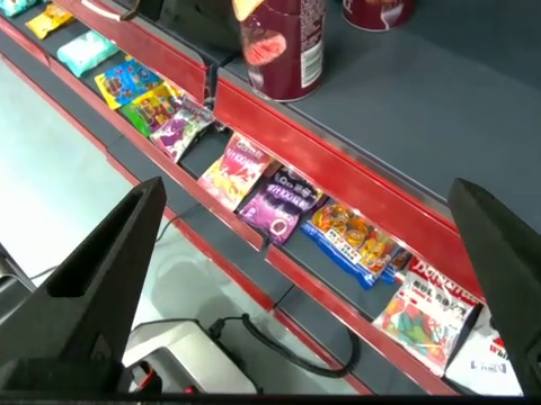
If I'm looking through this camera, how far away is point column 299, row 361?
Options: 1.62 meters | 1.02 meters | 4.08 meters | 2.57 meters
1.02 meters
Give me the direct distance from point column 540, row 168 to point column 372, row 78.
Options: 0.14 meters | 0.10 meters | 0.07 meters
0.14 meters
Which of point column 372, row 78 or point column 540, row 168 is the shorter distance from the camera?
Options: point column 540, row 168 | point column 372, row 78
point column 540, row 168
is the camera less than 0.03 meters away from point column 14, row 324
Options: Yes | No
No
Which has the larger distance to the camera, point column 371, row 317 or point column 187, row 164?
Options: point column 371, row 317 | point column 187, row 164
point column 187, row 164
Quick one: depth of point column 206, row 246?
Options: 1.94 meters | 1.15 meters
1.15 meters
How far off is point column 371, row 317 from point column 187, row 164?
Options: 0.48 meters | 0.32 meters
0.48 meters
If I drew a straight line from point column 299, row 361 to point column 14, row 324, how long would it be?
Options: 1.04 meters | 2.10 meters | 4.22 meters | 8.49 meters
1.04 meters
